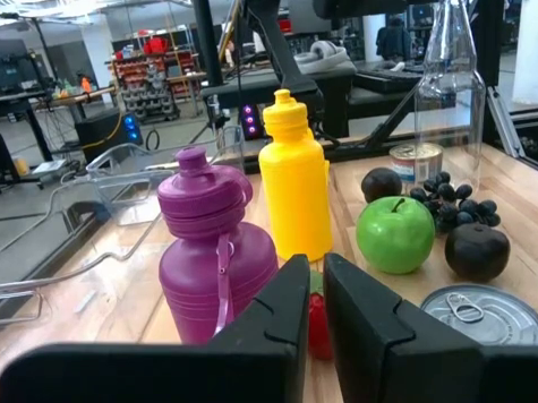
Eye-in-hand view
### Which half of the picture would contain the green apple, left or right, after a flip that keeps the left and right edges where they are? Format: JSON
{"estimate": "right"}

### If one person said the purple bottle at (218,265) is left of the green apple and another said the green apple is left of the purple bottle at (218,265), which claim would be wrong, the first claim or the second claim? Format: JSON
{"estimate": "the second claim"}

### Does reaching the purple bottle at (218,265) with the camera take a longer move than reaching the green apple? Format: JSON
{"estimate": "no"}

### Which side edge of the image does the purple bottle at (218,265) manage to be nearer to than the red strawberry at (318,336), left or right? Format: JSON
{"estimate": "left"}

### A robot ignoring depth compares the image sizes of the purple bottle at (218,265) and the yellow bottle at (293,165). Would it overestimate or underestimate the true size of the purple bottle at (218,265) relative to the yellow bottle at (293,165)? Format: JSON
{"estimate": "overestimate"}

